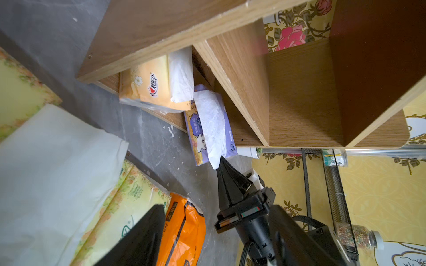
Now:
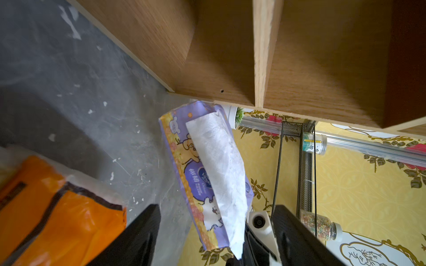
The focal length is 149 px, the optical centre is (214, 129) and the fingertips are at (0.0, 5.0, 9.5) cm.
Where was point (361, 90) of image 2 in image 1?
[327, 125]
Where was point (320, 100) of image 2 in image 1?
[303, 135]
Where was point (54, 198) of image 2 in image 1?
[184, 208]
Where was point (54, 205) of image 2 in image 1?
[185, 211]
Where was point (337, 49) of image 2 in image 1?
[307, 102]
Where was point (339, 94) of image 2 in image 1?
[314, 130]
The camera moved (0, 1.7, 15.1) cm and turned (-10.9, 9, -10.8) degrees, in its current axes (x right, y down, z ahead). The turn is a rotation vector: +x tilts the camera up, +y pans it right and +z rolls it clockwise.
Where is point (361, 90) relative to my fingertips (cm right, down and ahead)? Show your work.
Match in image 1: (327, 125)
Lens distortion: small
Corrected for the turn = (327, 125) rotated by (10.9, -9, 10.8) degrees = (296, 116)
Shift in x = 296 - 361 = -65 px
Pixels from centre = 296 - 214 = 82 px
Depth = (focal length * move right - pixels from centre * move ahead) / shift = (149 * 0 - 82 * 15.1) / (-65) = (0 - 1238.2) / (-65) = -1238.2 / (-65) = 19.0 cm
Right of the camera ~ 18.9 cm
Down from the camera ~ -4.6 cm
Offset = (right, down, depth) - fingertips = (18.9, -4.6, 19.0) - (0.0, 5.0, 9.5) = (18.9, -9.6, 9.5) cm
Between the fingers? no
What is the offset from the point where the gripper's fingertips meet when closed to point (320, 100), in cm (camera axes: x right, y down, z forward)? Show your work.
Match in image 1: (303, 135)
Lens distortion: small
Corrected for the turn = (303, 135) rotated by (10.9, -9, 10.8) degrees = (274, 121)
Shift in x = 274 - 320 = -46 px
Pixels from centre = 274 - 214 = 60 px
Depth = (focal length * move right - pixels from centre * move ahead) / shift = (149 * 0 - 60 * 15.1) / (-46) = (0 - 906) / (-46) = -906 / (-46) = 19.7 cm
Right of the camera ~ 14.1 cm
Down from the camera ~ -3.5 cm
Offset = (right, down, depth) - fingertips = (14.1, -3.5, 19.7) - (0.0, 5.0, 9.5) = (14.1, -8.5, 10.2) cm
Between the fingers? no
